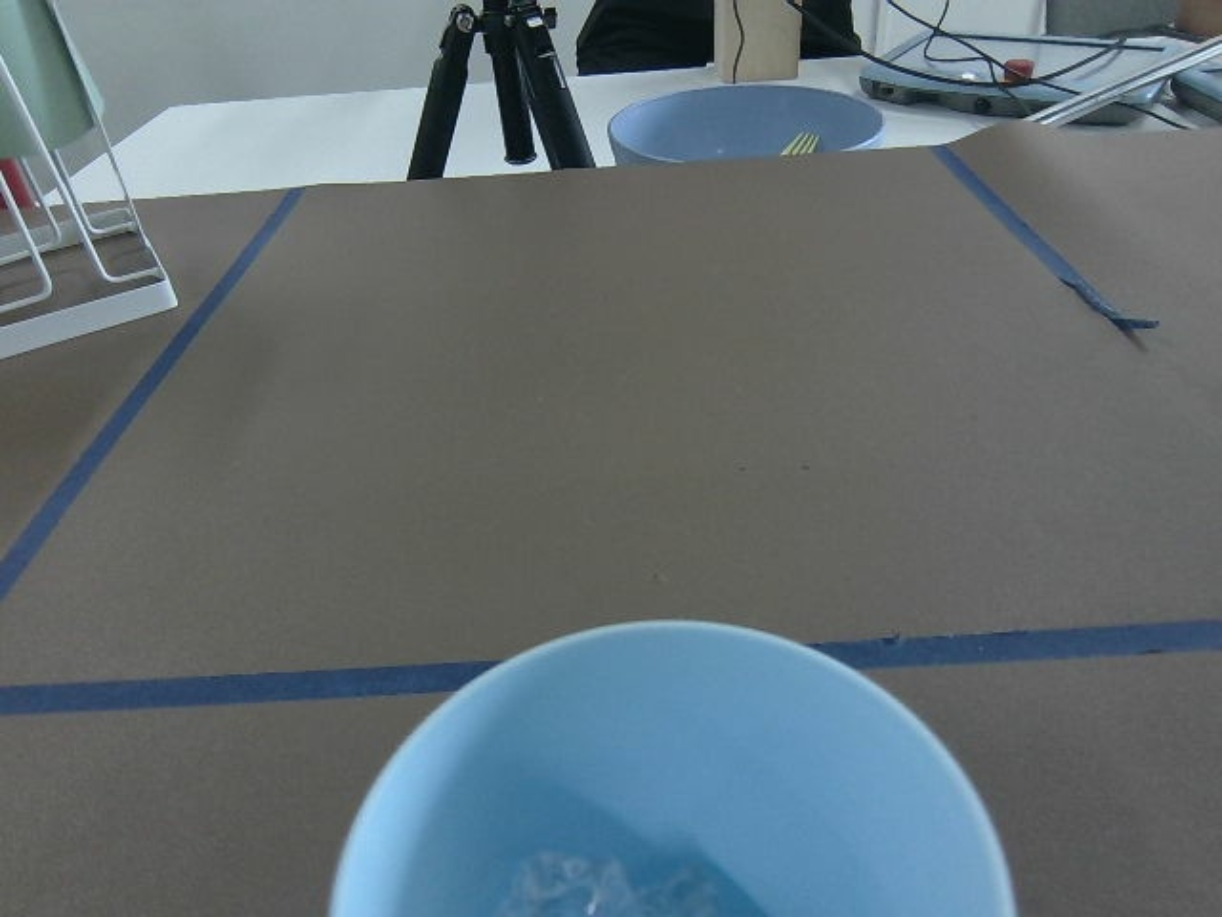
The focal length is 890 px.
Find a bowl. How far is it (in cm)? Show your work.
Position in the image: (718, 123)
Edges: (610, 130), (876, 112)
Size in pixels = √((876 - 610)² + (130 - 112)²) = 267 px
True size ≈ 19.2 cm
Depth = focal length × true size / size in pixels = 890 × 19.2 / 267 = 64.0 cm
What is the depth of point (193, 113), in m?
1.12
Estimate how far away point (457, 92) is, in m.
0.58
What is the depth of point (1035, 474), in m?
0.29
